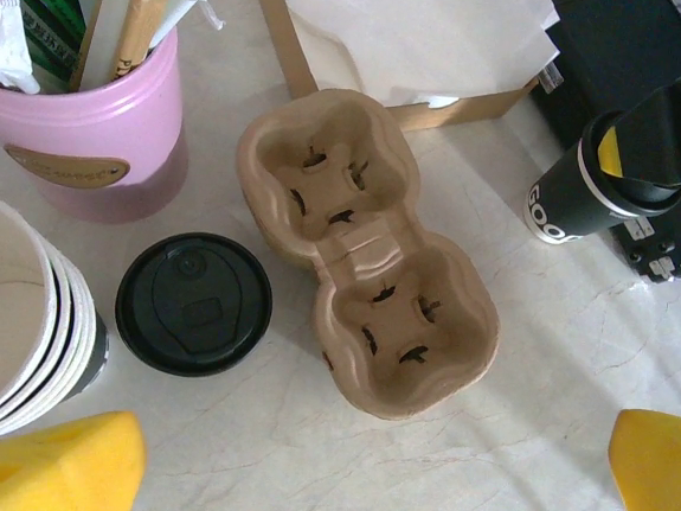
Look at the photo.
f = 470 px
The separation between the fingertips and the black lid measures 20 centimeters.
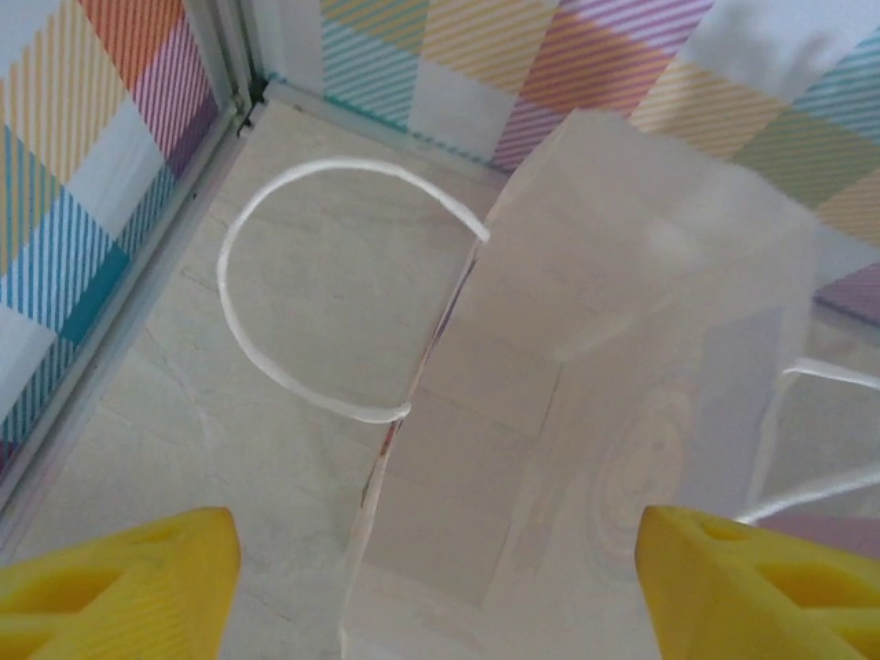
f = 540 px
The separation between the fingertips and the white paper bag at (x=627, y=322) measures 29 centimeters.
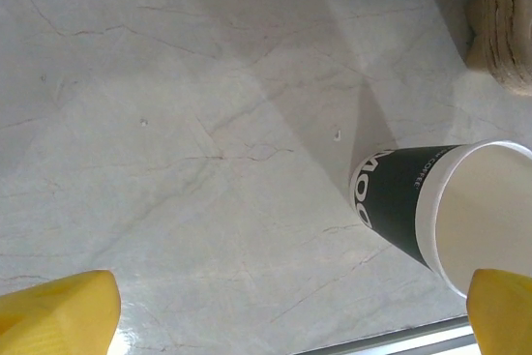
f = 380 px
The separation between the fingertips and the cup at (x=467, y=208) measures 19 centimeters.
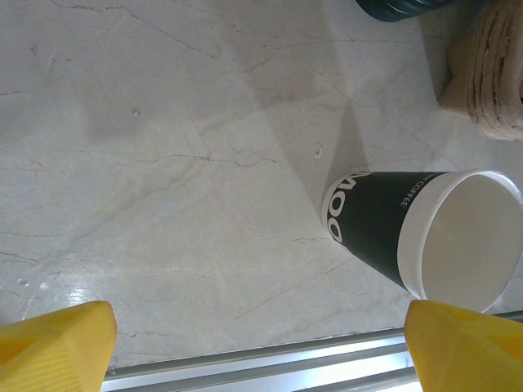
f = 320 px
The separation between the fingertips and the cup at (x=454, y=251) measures 18 centimeters.
